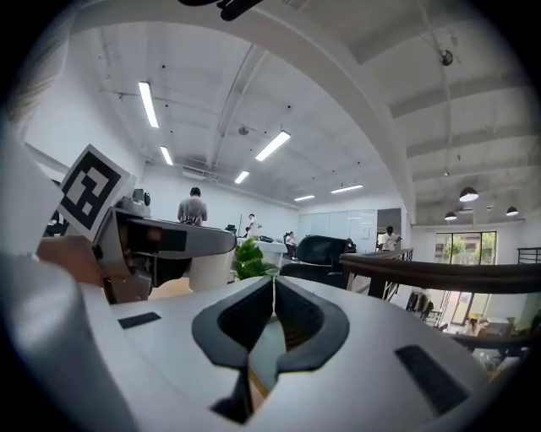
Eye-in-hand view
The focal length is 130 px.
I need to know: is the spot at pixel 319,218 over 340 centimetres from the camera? Yes
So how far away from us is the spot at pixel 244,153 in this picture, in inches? 168.4
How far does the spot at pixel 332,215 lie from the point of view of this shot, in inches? 229.7
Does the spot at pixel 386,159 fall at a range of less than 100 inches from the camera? Yes
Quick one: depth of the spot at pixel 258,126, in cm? 295.6
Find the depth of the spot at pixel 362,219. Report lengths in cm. 464.2
